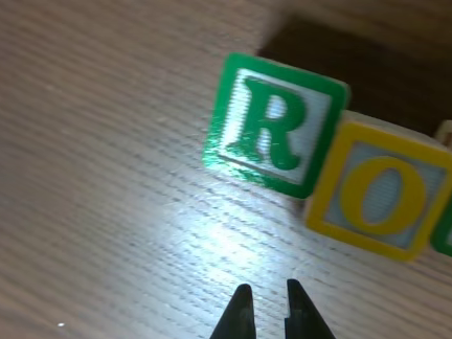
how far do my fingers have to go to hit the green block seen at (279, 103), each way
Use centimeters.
About 0.5 centimeters to the right, 5.6 centimeters up and 0.9 centimeters forward.
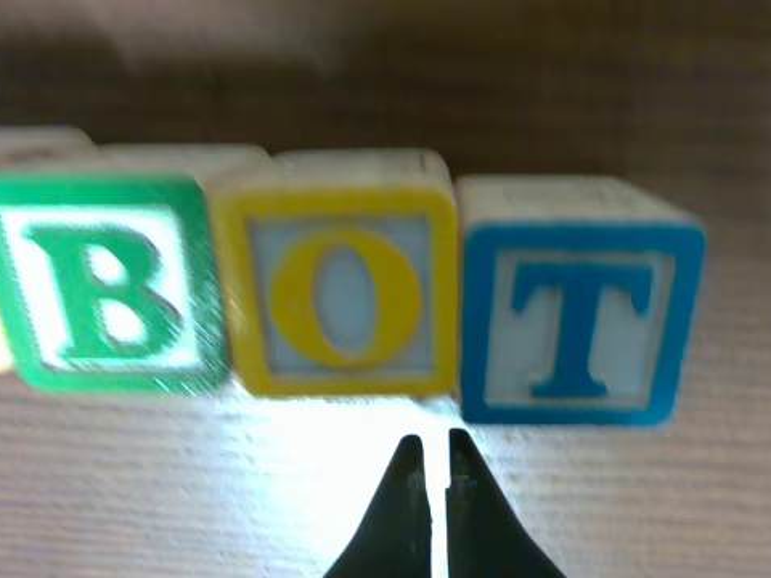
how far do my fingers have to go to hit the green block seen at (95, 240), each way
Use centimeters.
About 4.0 centimeters to the left, 5.0 centimeters up and 1.1 centimeters back.
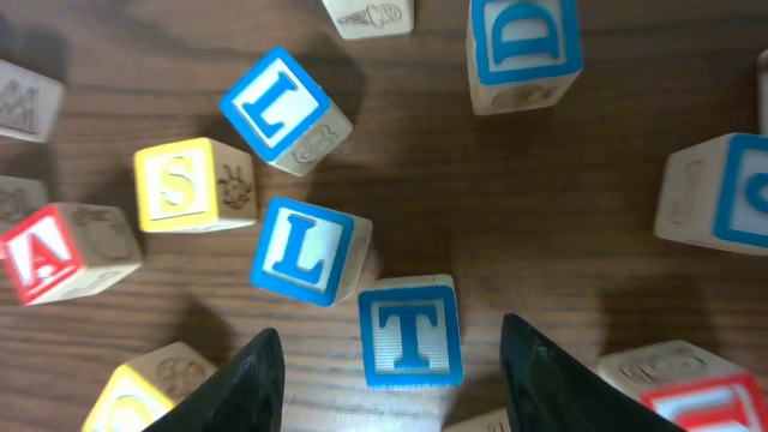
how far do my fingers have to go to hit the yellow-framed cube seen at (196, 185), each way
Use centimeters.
About 6.3 centimeters to the left, 2.5 centimeters up and 5.2 centimeters forward.
